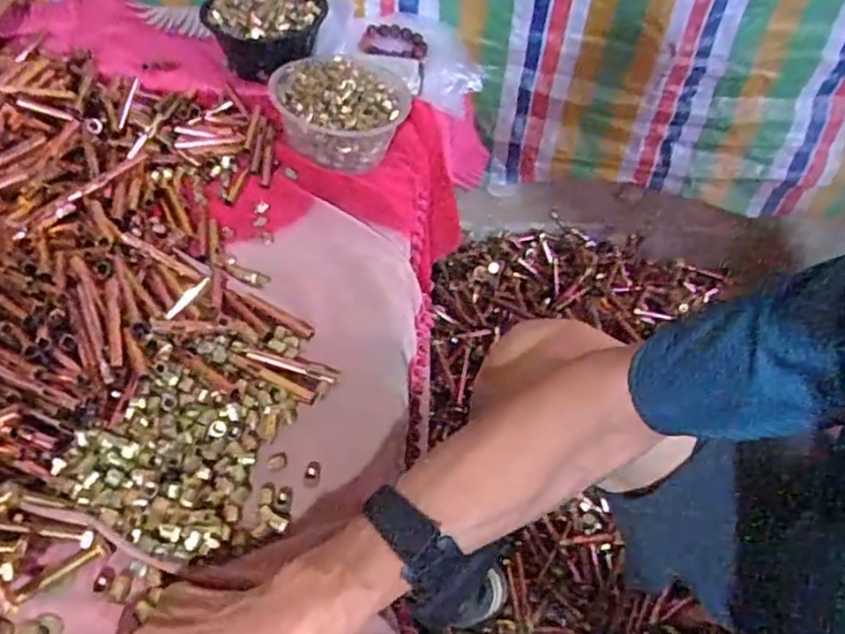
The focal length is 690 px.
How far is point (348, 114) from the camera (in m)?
0.787
